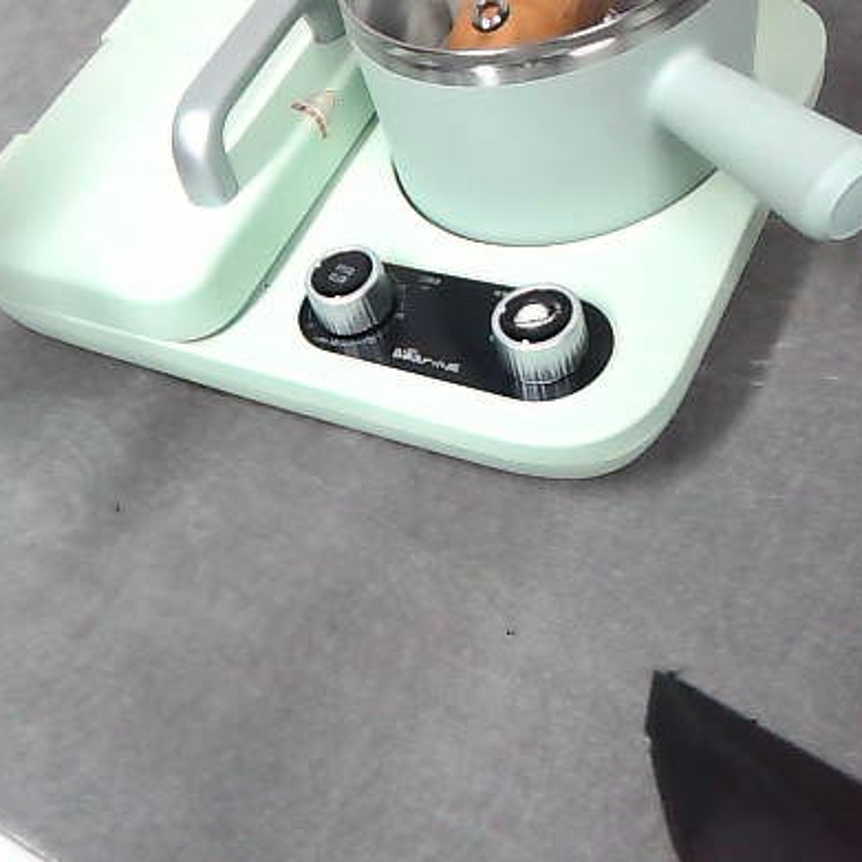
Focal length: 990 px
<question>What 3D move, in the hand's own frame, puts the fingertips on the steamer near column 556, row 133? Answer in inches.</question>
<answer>Right: 3.5 inches, up: 2.2 inches and forward: 10.9 inches.</answer>
